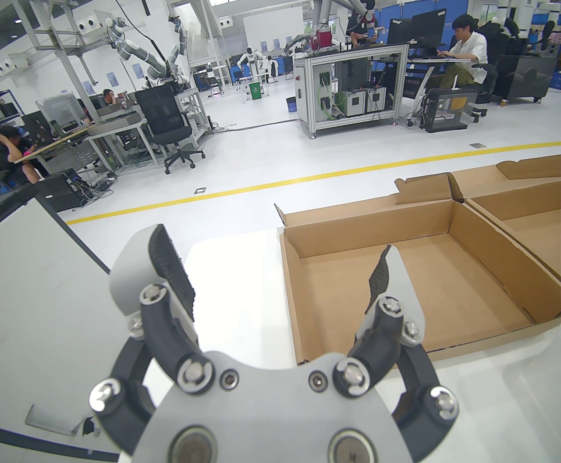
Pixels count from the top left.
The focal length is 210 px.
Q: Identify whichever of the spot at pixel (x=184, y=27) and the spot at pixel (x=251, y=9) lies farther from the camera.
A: The spot at pixel (x=251, y=9).
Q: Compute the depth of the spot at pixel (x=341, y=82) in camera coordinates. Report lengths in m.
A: 2.80 m.
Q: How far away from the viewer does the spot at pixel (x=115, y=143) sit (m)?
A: 3.34 m.
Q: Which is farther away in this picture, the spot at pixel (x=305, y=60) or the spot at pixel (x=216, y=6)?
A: The spot at pixel (x=216, y=6).
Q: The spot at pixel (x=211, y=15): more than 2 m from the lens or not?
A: Yes.
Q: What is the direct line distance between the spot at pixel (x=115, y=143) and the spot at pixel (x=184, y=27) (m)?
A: 2.26 m.
